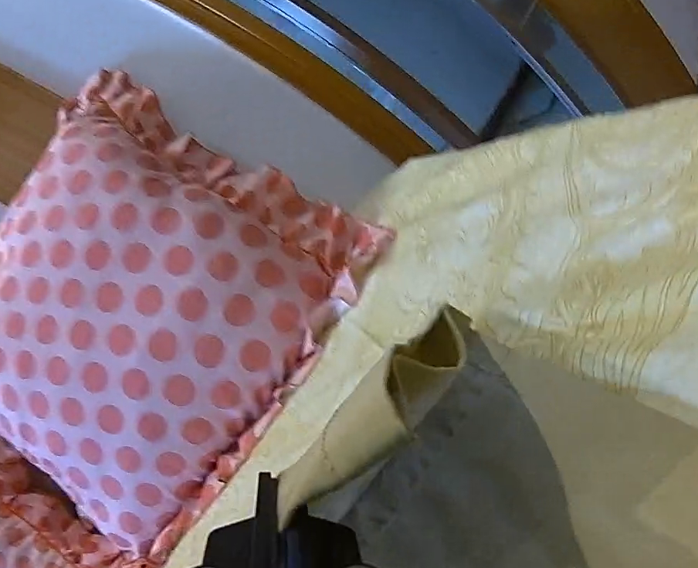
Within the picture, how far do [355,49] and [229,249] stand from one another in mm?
2015

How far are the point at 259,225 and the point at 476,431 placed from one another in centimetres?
31.7

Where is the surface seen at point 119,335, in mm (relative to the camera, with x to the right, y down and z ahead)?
(-203, 41, 385)

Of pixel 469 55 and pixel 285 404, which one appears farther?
pixel 469 55

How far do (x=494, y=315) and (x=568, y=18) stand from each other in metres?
1.404

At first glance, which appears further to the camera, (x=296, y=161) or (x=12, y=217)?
(x=296, y=161)

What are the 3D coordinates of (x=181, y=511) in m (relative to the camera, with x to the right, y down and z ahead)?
(-0.160, 0.217, 0.398)

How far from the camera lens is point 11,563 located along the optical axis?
1.254 ft

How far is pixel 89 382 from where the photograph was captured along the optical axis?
37.8 cm

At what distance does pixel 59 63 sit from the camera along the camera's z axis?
1.730 ft

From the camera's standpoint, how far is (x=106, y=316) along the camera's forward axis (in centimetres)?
38.7

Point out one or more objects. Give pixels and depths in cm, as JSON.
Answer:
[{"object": "yellow bedspread", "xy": [670, 266], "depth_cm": 15.6}]

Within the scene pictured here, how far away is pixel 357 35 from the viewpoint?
2092mm

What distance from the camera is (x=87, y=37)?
1.776 feet

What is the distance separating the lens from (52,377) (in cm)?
37.8

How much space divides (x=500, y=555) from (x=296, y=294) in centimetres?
31.4

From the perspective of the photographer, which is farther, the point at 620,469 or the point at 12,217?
the point at 12,217

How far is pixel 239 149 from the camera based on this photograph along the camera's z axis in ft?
2.015
